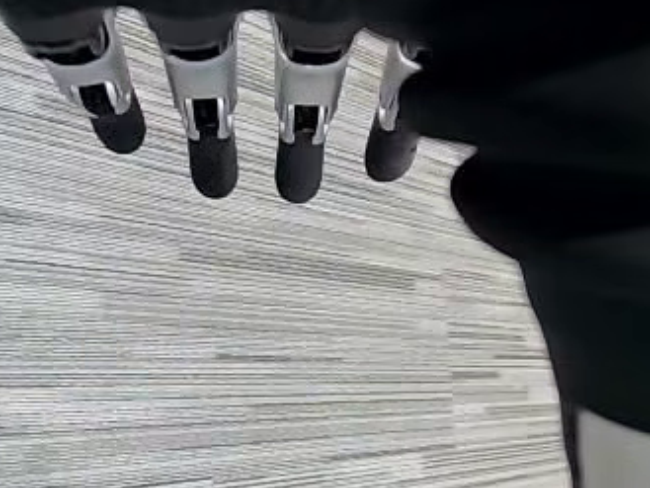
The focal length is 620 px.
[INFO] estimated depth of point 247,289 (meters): 0.775
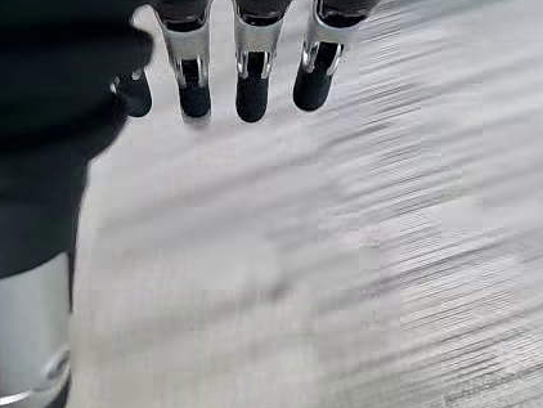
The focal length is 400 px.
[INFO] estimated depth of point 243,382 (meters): 0.595
